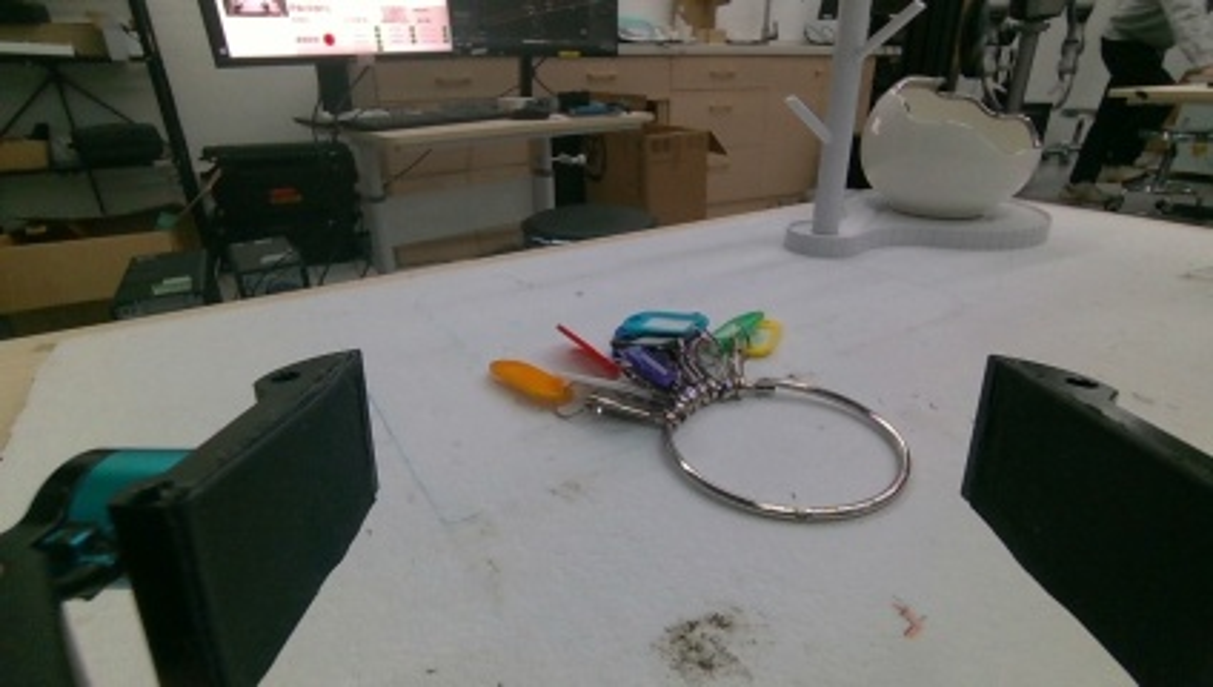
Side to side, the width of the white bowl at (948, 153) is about 128 mm.
